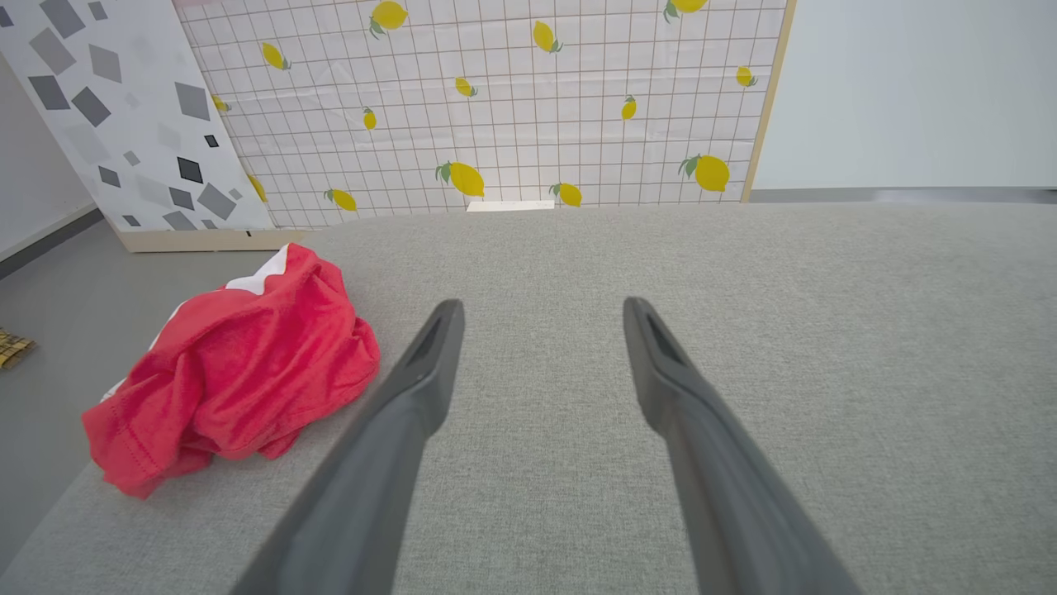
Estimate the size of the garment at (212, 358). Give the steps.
Physical size ≈ 11.2 cm
Edge pixels: (183, 303), (267, 458)
Apparent size = √((267 − 183)² + (458 − 303)²) = 176 px
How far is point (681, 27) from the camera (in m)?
0.767
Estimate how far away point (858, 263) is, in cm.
35.2
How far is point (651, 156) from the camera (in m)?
0.918
